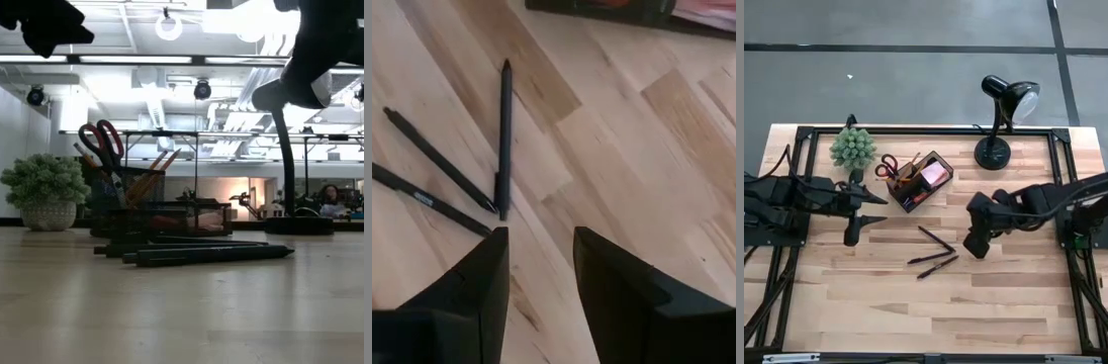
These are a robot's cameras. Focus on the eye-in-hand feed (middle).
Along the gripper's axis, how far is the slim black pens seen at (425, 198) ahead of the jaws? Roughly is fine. approx. 7 inches
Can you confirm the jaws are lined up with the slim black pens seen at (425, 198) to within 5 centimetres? no
